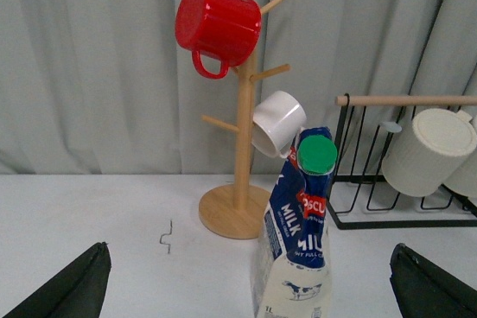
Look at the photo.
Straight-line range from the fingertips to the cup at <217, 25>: 29 centimetres.
